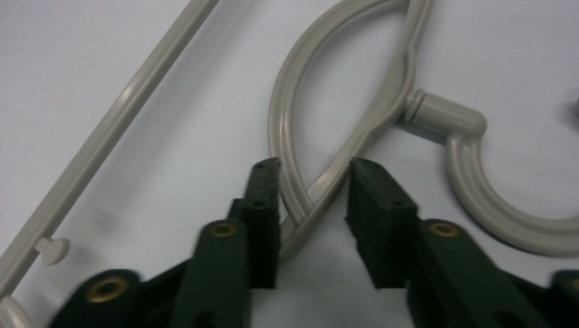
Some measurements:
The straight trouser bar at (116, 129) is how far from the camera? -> 11.7 cm
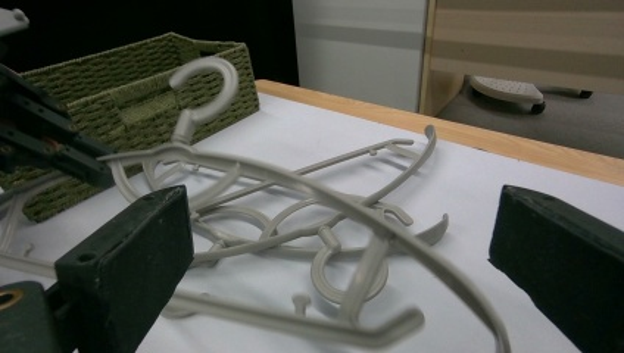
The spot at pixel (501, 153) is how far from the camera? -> 43.8 cm
